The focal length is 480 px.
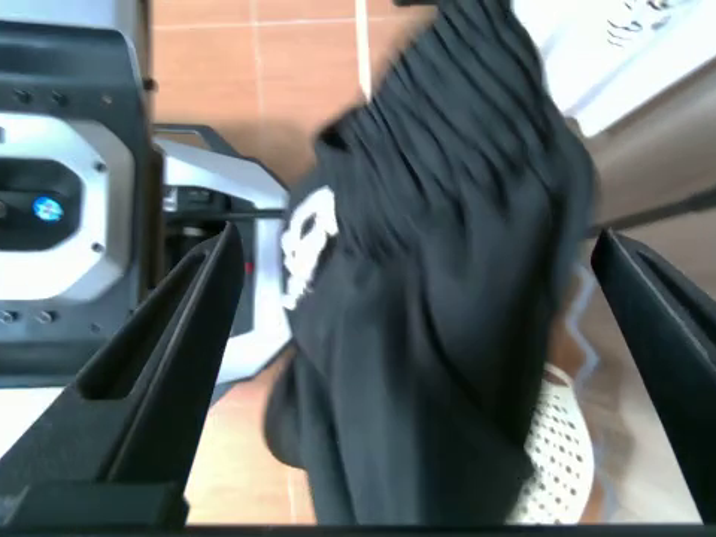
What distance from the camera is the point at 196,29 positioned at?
1226 millimetres

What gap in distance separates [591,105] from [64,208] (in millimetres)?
915

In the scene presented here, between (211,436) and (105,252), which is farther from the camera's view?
(211,436)

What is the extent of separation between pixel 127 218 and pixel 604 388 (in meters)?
1.224

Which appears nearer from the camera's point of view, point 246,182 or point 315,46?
point 246,182

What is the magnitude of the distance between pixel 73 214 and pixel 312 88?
960 mm

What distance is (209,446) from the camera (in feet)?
3.960

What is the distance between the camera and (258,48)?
48.57 inches

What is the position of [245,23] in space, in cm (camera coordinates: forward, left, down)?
(123.5, 28.6, -62.5)

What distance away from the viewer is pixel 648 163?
3.261ft

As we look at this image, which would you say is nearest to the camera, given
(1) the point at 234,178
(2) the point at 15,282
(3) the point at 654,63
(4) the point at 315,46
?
(2) the point at 15,282

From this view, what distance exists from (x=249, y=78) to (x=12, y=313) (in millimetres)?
1003

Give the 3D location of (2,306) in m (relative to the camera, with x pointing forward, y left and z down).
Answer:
(0.367, 0.264, 0.028)

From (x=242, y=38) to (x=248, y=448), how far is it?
3.399 feet

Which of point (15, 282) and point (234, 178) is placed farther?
point (234, 178)

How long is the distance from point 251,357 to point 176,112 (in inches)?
26.31

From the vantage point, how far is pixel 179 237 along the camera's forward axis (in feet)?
3.282

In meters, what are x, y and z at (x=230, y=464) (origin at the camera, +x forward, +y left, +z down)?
(1.215, 0.319, 0.490)

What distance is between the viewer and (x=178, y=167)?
3.207ft

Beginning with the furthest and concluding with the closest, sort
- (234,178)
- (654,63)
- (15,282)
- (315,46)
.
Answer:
(315,46)
(234,178)
(654,63)
(15,282)

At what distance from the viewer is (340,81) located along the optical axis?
48.92 inches

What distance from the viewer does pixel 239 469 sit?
1217mm

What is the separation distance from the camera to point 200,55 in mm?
1224
